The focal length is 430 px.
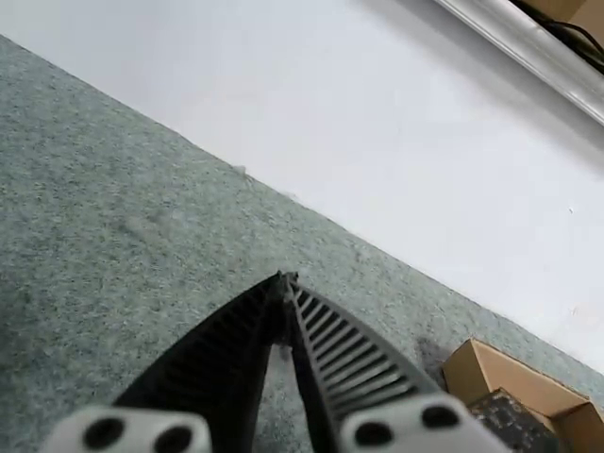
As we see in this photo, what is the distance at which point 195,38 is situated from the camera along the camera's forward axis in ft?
1.353

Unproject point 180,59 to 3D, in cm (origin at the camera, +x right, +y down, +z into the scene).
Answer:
(-12.0, -16.5, 42.4)

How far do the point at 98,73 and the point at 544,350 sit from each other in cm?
60.9

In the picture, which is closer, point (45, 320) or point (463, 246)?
point (45, 320)

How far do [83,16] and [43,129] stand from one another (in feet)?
0.459

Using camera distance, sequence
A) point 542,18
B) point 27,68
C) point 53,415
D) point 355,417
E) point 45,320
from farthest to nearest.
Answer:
1. point 27,68
2. point 542,18
3. point 45,320
4. point 53,415
5. point 355,417

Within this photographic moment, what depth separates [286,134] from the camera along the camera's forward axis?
1.481 ft

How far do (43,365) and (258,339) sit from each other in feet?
0.511

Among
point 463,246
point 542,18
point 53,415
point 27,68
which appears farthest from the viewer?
point 463,246

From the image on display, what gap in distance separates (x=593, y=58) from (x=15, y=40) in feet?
1.776

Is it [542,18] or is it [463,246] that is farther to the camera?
[463,246]

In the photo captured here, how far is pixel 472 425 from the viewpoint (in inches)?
2.88

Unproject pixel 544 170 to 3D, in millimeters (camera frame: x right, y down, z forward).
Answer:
(253, -58, 446)

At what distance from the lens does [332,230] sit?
0.476 metres

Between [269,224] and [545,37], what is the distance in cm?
28.6

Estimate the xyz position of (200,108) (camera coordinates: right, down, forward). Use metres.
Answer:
(-0.106, -0.124, 0.446)

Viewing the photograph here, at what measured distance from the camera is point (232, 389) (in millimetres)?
90

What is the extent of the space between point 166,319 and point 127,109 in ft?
0.883

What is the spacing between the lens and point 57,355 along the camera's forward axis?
0.705 feet

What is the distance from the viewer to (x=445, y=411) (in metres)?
0.078

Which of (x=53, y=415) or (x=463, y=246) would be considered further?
(x=463, y=246)

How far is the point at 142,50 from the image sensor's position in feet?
1.388

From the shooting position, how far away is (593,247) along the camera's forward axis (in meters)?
0.487
